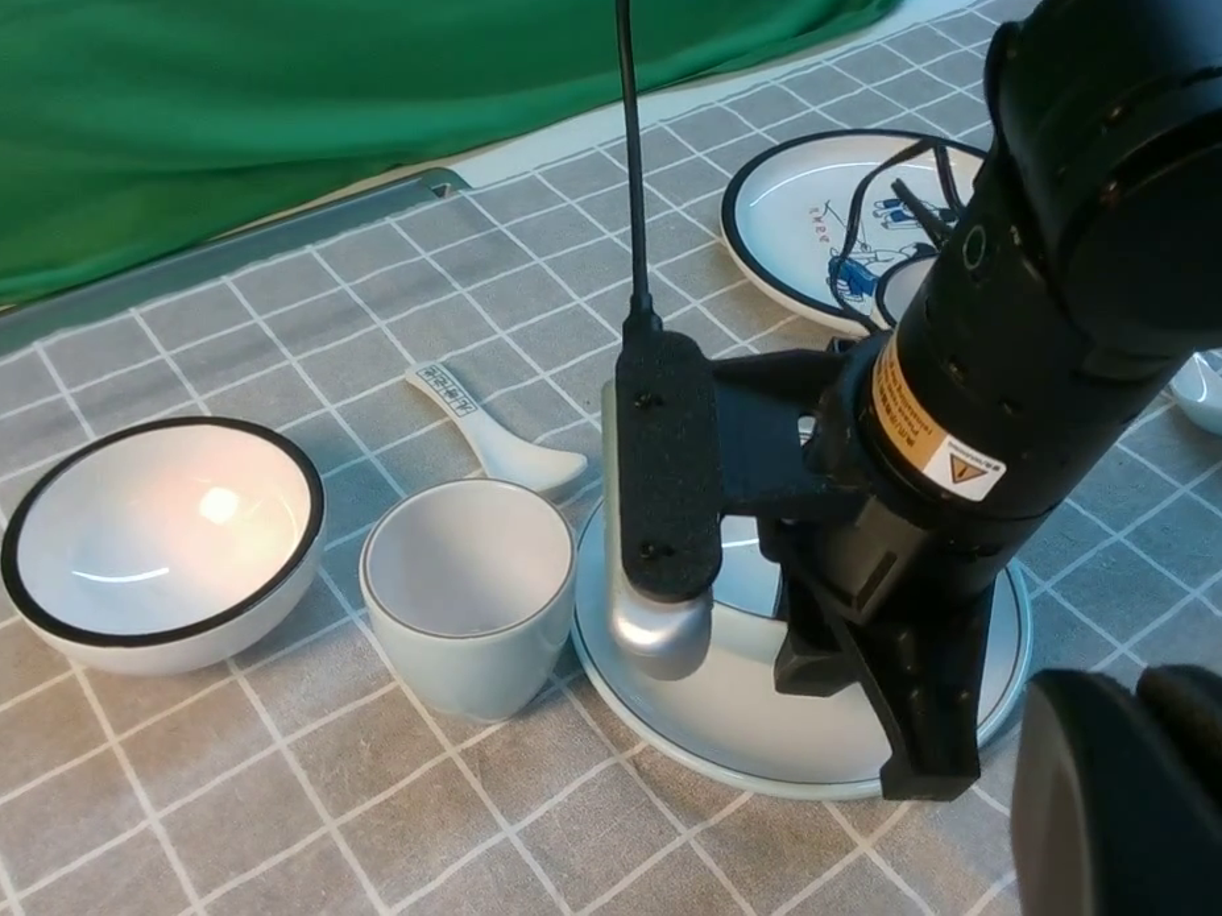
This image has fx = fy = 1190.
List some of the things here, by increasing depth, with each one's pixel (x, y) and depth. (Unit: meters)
white cup: [467, 585], 0.446 m
white bowl with black rim: [174, 546], 0.471 m
white ceramic spoon: [502, 455], 0.535 m
white plate: [785, 212], 0.677 m

